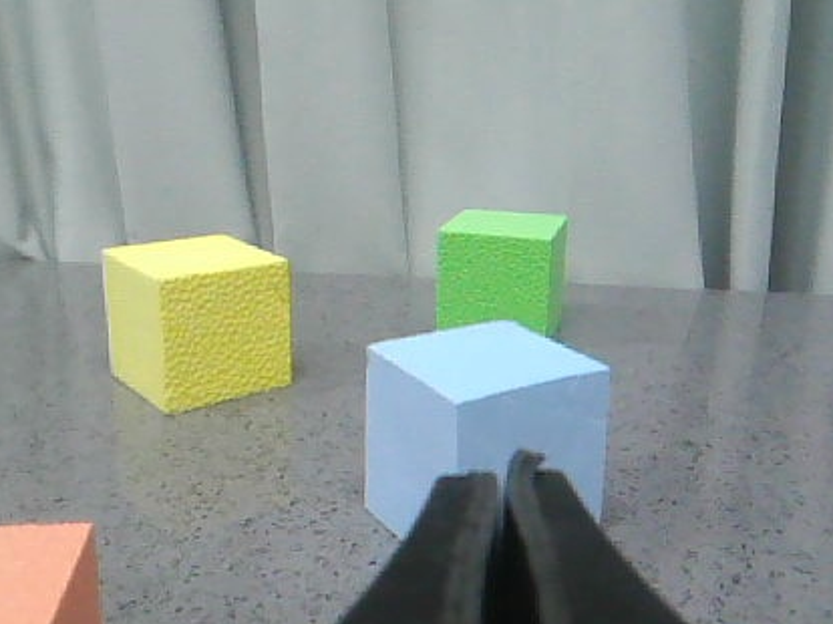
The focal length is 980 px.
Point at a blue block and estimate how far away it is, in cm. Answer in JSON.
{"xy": [463, 397], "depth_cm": 29.0}
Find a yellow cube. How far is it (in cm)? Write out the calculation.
Pixel: (200, 306)
Endpoints: (109, 330), (290, 316)
Apparent span = √((290 − 109)² + (330 − 316)²) = 182 px
True span ≈ 8.2 cm
Depth = focal length × true span / apparent span = 980 × 8.2 / 182 = 44.2 cm
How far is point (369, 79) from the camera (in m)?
0.618
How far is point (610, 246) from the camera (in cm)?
64.8
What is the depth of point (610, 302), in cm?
60.8
